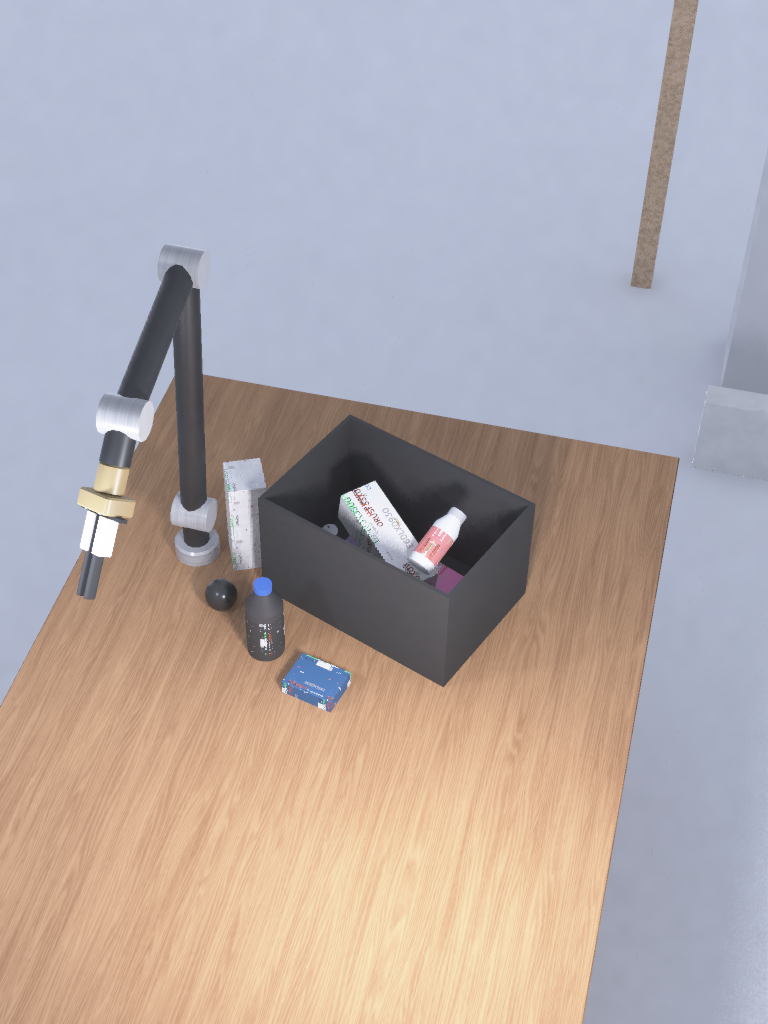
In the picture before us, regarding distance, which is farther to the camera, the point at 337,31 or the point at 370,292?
the point at 337,31

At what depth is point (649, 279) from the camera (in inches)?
177.97

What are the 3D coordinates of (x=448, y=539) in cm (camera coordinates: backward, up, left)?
(-260.7, -4.5, -10.5)

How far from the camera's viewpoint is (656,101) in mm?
5266

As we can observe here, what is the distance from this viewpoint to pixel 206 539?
282.4 cm

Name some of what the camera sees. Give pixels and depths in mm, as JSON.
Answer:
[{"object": "box", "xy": [316, 682], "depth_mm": 2622}]

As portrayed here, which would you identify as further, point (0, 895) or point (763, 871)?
point (763, 871)

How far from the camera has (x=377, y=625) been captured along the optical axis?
2663mm

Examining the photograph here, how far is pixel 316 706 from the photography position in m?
2.622

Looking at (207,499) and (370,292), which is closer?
(207,499)

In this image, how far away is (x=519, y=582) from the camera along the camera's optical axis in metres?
2.755

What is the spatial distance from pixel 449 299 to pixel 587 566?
1795mm

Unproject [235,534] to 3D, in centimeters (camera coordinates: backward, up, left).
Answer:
(-276.9, -3.9, 25.7)

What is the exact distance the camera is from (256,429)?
3.097 m

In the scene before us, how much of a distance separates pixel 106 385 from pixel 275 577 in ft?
5.304

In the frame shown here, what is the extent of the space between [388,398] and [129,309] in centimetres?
80.5

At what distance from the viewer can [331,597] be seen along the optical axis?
2695 mm

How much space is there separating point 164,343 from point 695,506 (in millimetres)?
1909
